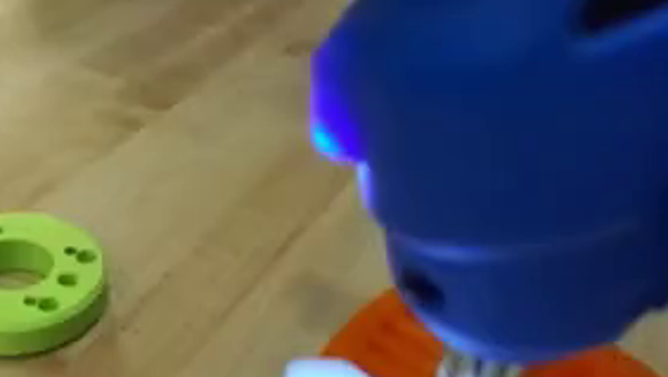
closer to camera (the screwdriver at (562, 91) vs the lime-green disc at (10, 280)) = screwdriver
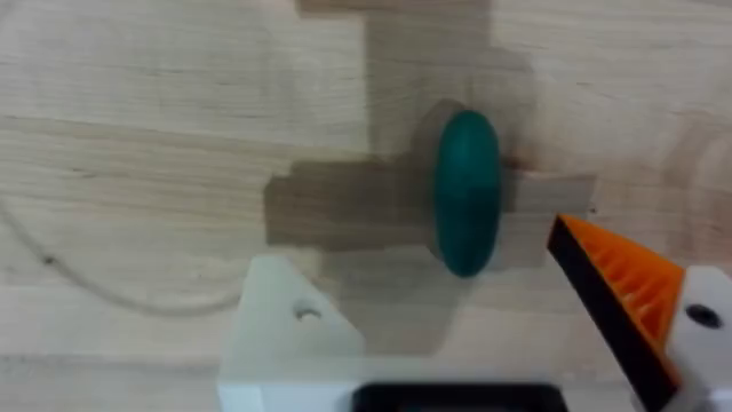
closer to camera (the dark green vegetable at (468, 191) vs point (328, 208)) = dark green vegetable at (468, 191)
